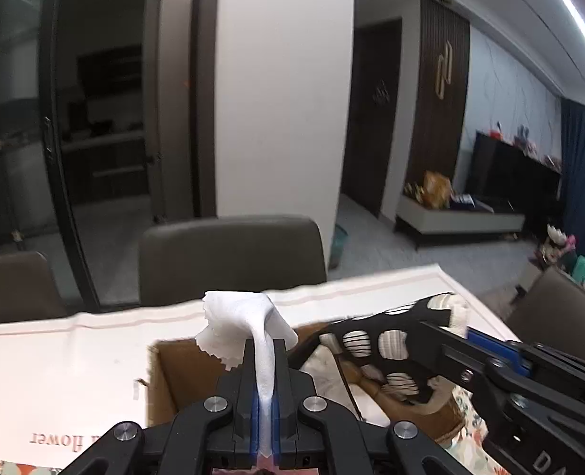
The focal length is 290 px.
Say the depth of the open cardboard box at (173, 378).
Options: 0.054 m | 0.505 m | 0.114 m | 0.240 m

0.240 m

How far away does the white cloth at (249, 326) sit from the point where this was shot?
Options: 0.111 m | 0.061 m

0.111 m

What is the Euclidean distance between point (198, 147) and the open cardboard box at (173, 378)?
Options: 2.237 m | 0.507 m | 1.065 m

1.065 m

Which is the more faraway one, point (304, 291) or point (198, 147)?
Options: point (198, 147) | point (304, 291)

point (198, 147)

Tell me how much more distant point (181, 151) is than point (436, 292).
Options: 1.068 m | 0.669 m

0.669 m

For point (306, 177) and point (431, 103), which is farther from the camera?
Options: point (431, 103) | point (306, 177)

point (431, 103)

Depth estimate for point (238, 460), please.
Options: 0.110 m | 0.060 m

0.060 m

